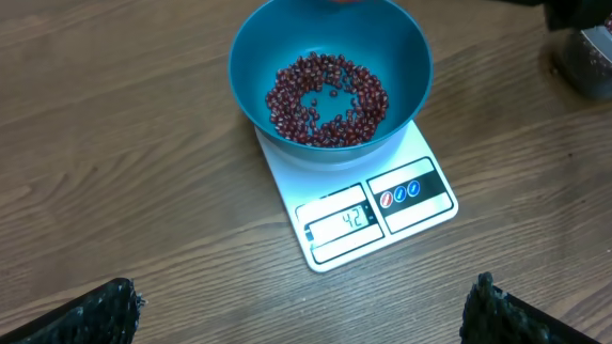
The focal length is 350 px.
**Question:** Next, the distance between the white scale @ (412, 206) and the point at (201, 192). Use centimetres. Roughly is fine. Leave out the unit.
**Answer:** 21

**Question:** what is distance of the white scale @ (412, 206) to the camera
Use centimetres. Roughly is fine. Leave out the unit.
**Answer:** 32

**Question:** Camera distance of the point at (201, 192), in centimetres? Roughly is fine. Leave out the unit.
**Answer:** 35

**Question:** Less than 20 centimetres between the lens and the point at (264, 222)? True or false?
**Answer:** False

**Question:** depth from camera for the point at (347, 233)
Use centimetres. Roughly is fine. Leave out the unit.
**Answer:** 32

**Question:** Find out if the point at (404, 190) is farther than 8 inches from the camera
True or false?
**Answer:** True

